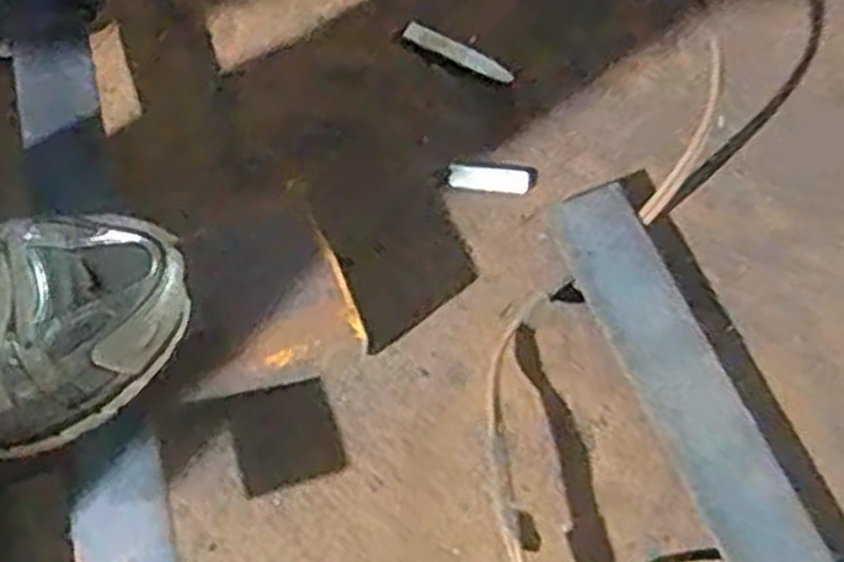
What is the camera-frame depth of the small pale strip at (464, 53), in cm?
61.3
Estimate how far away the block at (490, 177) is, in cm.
57.6
